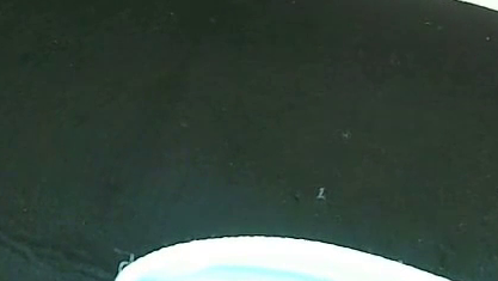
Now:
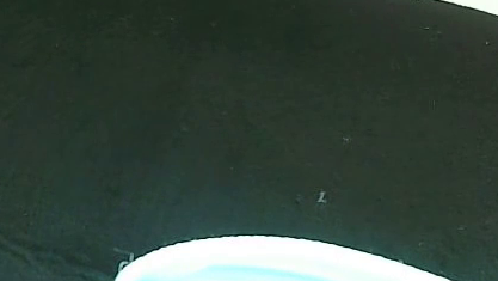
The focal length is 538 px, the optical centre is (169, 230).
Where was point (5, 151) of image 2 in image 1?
[4, 147]
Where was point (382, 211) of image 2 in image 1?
[382, 207]
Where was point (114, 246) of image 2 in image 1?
[113, 245]
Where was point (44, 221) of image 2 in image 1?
[44, 218]
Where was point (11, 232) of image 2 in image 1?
[10, 229]
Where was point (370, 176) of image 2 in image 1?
[370, 172]
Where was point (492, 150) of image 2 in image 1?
[492, 146]
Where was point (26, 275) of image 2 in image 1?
[26, 272]
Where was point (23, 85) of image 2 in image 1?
[22, 81]
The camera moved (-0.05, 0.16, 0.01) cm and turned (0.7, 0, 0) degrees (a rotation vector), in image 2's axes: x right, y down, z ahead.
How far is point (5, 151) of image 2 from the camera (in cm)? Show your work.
In image 1: (4, 147)
Lens distortion: small
With the camera's turn undone = (4, 147) rotated by (-0.7, 0, 0) degrees = (4, 154)
Disparity in y = 154 - 151 = 3 px, too small to triangulate
Depth by eye ≈ 31.8 cm
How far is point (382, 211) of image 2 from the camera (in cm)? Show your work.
In image 1: (382, 207)
Lens distortion: small
With the camera's turn undone = (382, 207) rotated by (-0.7, 0, 0) degrees = (382, 214)
Disparity in y = 214 - 211 = 3 px, too small to triangulate
Depth by eye ≈ 30.2 cm
